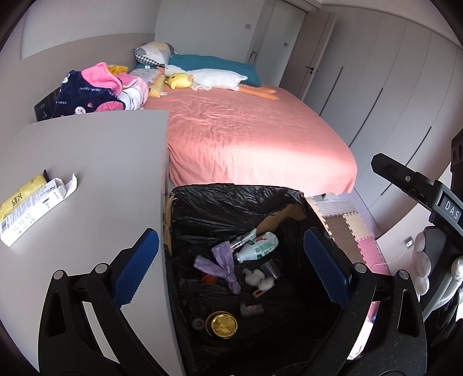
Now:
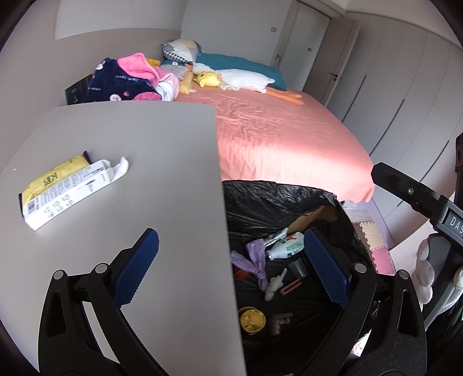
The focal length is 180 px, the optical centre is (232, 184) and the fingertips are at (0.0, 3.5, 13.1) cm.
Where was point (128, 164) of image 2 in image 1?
[76, 181]
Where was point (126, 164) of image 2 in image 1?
[76, 181]
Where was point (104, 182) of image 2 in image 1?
[57, 200]
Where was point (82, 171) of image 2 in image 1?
[39, 190]
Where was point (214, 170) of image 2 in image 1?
[157, 179]
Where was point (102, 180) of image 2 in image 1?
[55, 198]
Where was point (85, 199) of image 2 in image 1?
[44, 217]
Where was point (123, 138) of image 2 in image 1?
[78, 154]
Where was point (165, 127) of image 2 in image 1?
[116, 139]
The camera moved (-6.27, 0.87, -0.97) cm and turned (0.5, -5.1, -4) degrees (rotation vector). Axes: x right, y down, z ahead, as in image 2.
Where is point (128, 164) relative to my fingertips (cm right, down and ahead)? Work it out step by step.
In image 1: (76, 181)
Lens distortion: too large to triangulate
Depth ≈ 21.3 cm
Right of the camera ≈ -14.3 cm
Down from the camera ≈ -2.7 cm
Offset = (right, down, depth) - fingertips = (-14.3, -2.7, 21.3) - (0.0, 3.5, 13.1) = (-14.3, -6.2, 8.2) cm
If I closed now, would that point be between the fingertips? no
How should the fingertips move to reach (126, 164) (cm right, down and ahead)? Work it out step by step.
In image 1: (76, 181)
Lens distortion: too large to triangulate
Depth ≈ 21.2 cm
Right of the camera ≈ -14.4 cm
Down from the camera ≈ -2.7 cm
Offset = (right, down, depth) - fingertips = (-14.4, -2.7, 21.2) - (0.0, 3.5, 13.1) = (-14.4, -6.2, 8.1) cm
If I closed now, would that point be between the fingertips? no
